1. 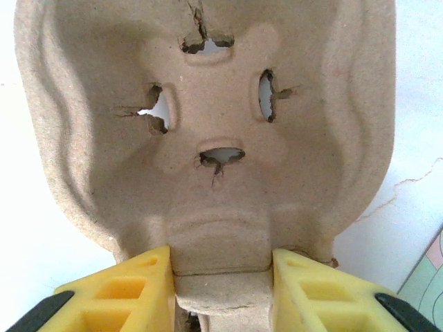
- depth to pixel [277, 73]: 10.4 centimeters
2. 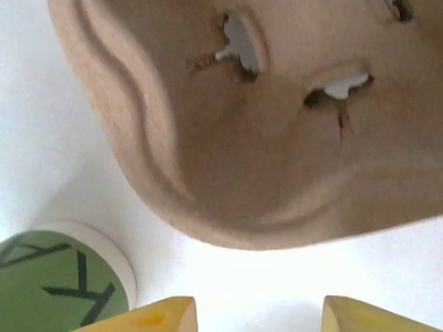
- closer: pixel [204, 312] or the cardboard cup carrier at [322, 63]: the cardboard cup carrier at [322, 63]
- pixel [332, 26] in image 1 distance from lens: 7.8 centimeters
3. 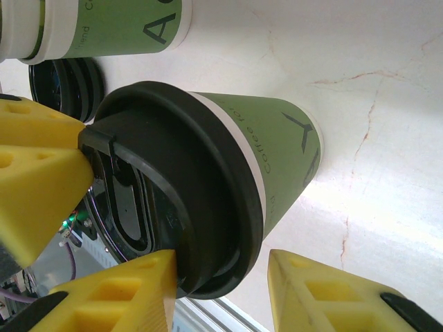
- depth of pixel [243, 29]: 18.6 centimeters
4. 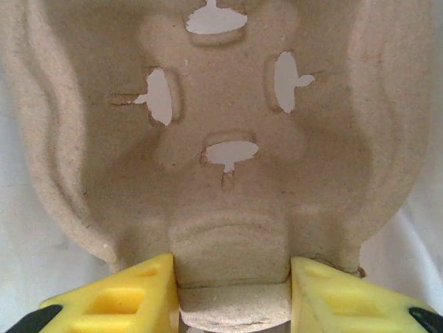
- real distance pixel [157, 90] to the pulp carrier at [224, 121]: 2.7 centimeters
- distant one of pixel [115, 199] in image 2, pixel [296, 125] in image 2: pixel [115, 199] in image 2
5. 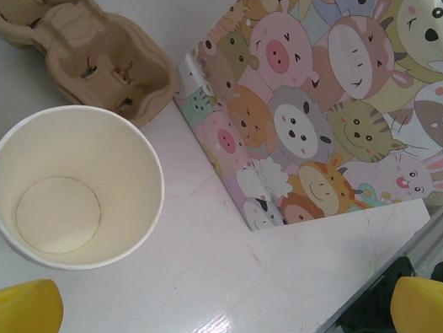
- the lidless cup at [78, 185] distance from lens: 26.8 centimeters
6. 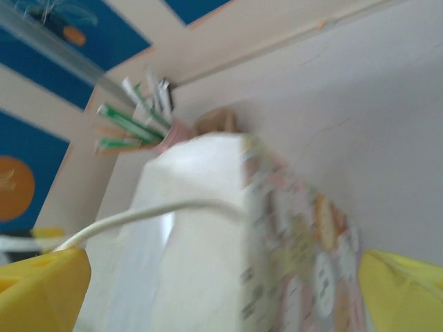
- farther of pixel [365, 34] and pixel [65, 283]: pixel [365, 34]
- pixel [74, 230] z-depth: 80.3 centimeters
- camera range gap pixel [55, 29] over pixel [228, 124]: 23.4 centimeters
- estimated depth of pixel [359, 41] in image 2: 11.9 centimeters
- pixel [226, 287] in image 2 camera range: 18.8 centimeters
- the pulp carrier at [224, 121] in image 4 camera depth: 11.6 centimeters
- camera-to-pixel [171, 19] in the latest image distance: 64.5 centimeters
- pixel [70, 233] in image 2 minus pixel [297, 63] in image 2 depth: 5.8 centimeters
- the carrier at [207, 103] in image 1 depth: 11.6 centimeters
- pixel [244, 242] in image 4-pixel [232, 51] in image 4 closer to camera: pixel [244, 242] in image 4
